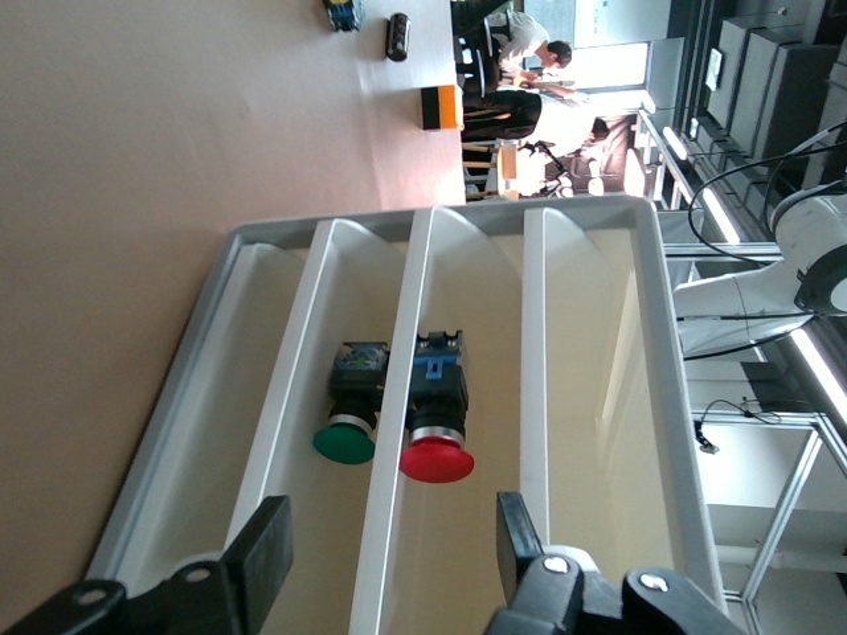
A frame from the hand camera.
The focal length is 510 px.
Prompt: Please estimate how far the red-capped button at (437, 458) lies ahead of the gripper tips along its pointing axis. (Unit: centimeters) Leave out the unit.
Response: 8

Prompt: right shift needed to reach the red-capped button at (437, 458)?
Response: yes

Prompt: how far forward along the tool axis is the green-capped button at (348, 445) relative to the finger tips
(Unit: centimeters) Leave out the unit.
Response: 15

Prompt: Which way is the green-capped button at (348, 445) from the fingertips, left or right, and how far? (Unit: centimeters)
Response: left by 4

